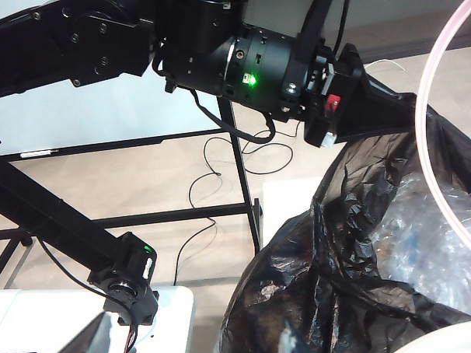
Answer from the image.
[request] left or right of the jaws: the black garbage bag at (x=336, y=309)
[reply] Right.
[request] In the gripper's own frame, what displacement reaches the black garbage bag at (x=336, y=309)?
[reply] 10.4 centimeters right; 17.7 centimeters down; 15.2 centimeters forward.
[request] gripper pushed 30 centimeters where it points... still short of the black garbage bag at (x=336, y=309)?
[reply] No.
